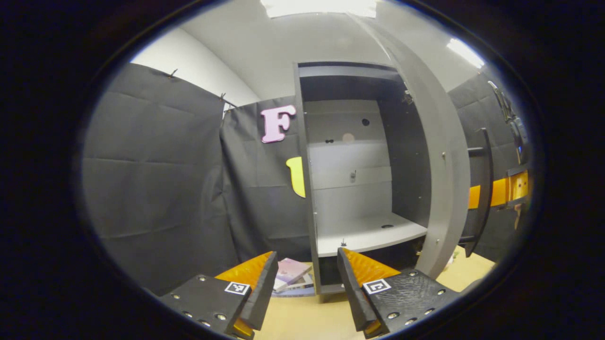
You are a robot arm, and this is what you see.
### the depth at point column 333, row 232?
19.5 inches

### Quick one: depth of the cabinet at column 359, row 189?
23.7 inches

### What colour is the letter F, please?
The letter F is pinkish purple.

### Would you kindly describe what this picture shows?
A fisheye view shows two gripper fingers in front of an open, mostly empty cabinet, with dark cloth hanging to the left.

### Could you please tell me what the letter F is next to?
The open cabinet

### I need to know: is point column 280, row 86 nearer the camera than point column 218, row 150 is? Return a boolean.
False

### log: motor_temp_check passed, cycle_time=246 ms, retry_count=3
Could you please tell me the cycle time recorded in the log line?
246 ms

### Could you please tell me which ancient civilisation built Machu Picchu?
The Inca

